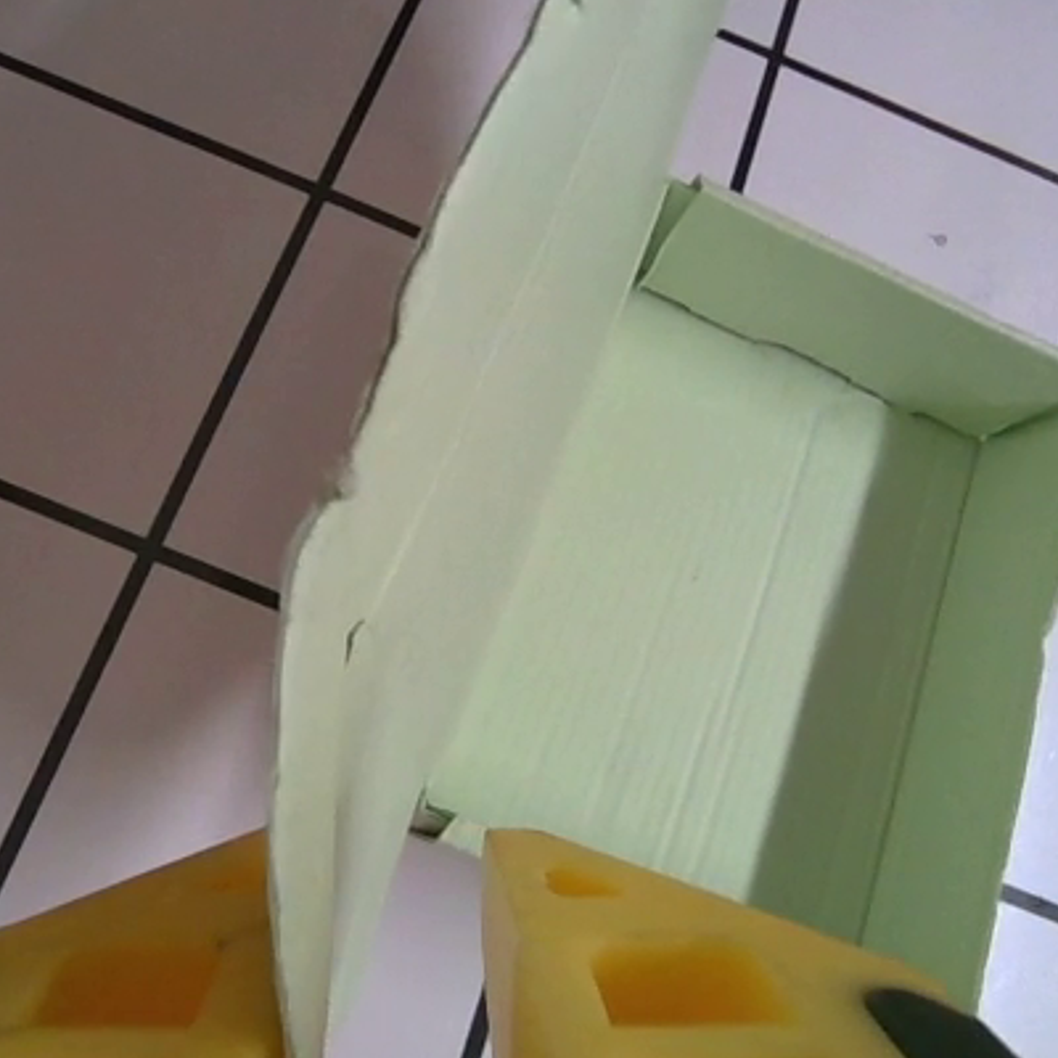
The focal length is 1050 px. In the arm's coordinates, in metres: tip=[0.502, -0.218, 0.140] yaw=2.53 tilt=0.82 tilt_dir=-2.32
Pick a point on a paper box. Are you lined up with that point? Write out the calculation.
Paper box: at (681, 564)
Where the gripper would land if lowered straight down: (313, 880)
Offset right in the picture ≈ 0.085 m
Offset up in the picture ≈ 0.070 m
Picture right, in the arm's axes = (cos(yaw), sin(yaw)) = (cos(2.53), sin(2.53)) = (-0.819, 0.574)
Picture up, in the arm's axes = (-sin(yaw), cos(yaw)) = (-0.574, -0.819)
Move = offset right × picture right + offset up × picture up = 0.085 × (-0.819, 0.574) + 0.070 × (-0.574, -0.819) = (-0.110, -0.009) m
Target = tip + move = (0.502, -0.218) + (-0.110, -0.009) = (0.392, -0.227) m
Distance to move = √((-0.110)² + (-0.009)²) = 0.110 m
Lined up (within 0.02 m)? 0.110 ≥ 0.02, so no
